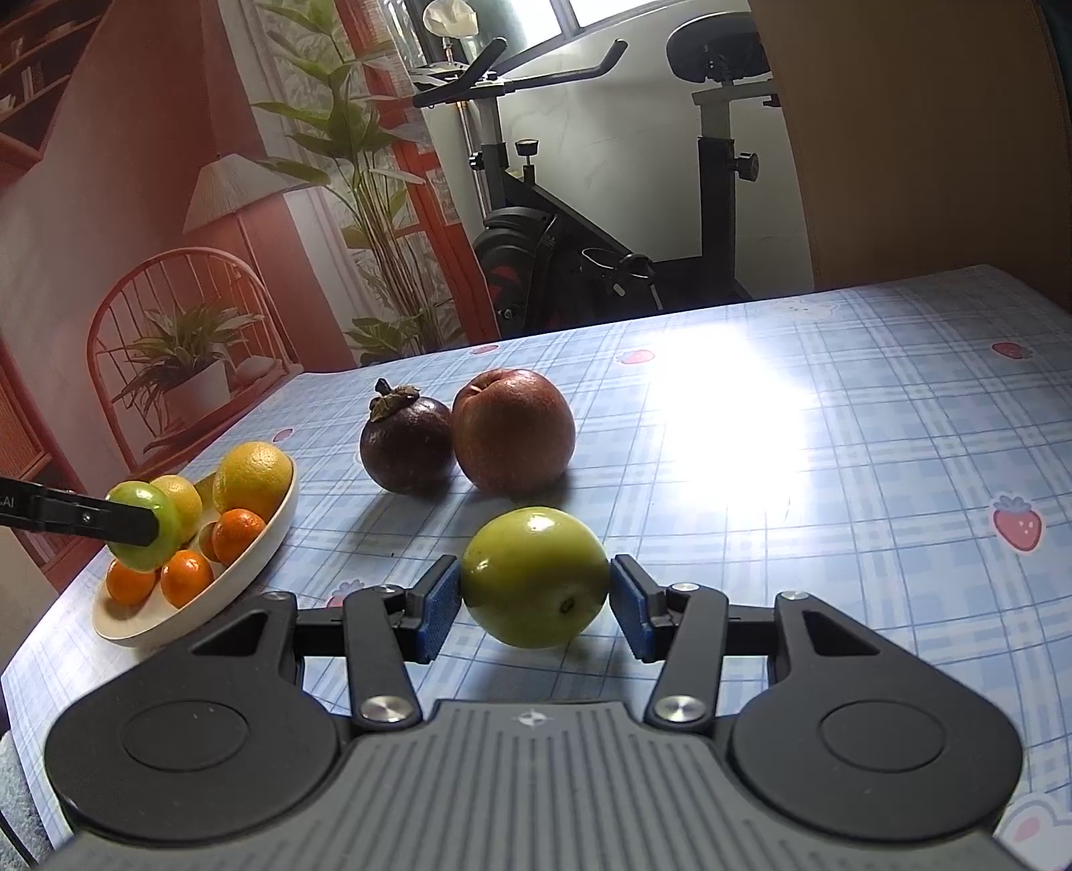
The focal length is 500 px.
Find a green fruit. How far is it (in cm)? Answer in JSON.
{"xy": [534, 569], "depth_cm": 12.3}
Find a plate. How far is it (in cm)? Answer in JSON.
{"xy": [169, 627], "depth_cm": 20.5}
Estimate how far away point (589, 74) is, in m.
0.982
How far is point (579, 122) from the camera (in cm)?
117.1
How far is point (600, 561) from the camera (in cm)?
13.1
